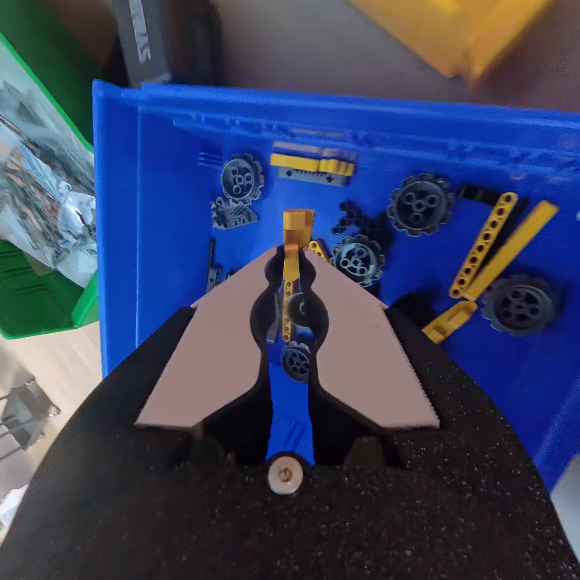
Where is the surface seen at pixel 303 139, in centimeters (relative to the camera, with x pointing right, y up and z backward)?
(0.8, 8.9, -17.6)

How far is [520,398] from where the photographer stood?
20.1 centimetres

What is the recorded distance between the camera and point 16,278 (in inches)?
12.04

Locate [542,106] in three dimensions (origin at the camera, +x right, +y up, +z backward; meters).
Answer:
(0.144, 0.105, -0.170)

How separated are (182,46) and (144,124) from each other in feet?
0.190

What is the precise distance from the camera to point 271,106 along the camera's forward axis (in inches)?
5.28

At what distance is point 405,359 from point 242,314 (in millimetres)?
48

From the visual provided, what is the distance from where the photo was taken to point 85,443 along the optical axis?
62mm

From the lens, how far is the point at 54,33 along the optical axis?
250 millimetres

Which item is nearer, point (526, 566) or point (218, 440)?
point (526, 566)

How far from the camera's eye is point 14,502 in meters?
1.645

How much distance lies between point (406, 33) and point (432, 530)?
0.692ft

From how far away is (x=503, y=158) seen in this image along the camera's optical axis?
0.135 m

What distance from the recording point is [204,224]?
0.267m

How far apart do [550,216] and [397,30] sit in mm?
138

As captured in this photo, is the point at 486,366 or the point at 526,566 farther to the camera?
the point at 486,366

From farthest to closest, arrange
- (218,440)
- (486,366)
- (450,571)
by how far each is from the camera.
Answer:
(486,366), (218,440), (450,571)

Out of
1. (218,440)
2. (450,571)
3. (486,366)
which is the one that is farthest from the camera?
(486,366)

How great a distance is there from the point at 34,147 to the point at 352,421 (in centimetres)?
30.7

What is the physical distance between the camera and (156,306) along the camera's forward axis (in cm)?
24.9

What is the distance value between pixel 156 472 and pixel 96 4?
0.387 metres

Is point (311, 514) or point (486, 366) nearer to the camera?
point (311, 514)

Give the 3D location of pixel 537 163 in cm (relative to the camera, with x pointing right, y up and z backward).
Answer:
(10.9, 5.6, -13.1)
